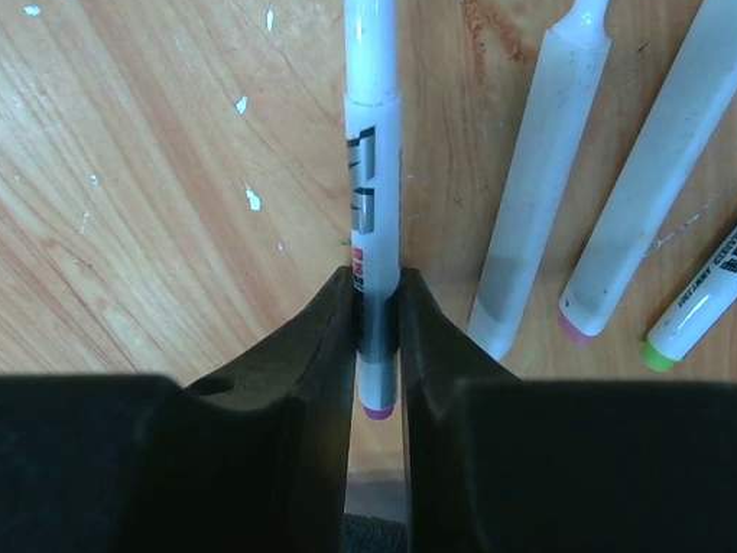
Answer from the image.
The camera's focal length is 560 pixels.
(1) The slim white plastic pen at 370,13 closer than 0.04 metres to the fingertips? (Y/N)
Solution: N
